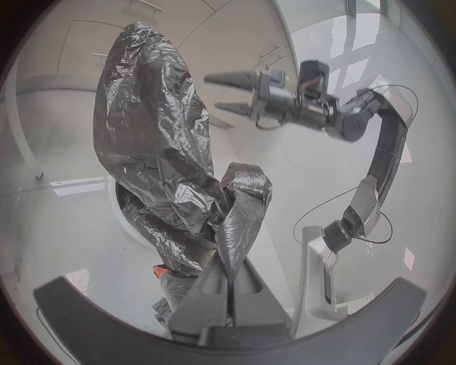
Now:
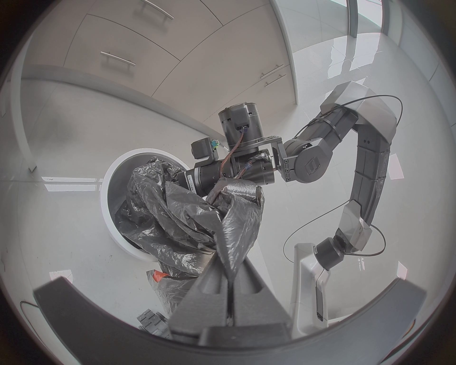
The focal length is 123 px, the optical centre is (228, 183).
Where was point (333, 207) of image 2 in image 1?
[341, 190]
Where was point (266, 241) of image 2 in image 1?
[275, 225]
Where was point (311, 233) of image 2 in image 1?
[319, 217]
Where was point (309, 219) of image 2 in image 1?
[317, 203]
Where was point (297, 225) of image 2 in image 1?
[305, 209]
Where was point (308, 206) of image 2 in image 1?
[316, 189]
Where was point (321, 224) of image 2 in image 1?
[329, 207]
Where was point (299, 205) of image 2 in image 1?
[307, 189]
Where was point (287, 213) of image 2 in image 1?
[295, 197]
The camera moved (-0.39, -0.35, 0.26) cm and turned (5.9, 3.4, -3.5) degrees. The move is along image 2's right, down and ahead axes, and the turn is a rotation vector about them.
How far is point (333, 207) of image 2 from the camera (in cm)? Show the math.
Match in image 1: (341, 190)
Lens distortion: too large to triangulate
Depth by eye ≈ 69.7 cm
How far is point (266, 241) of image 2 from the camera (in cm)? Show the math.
Match in image 1: (275, 225)
Lens distortion: too large to triangulate
Depth by eye ≈ 95.8 cm
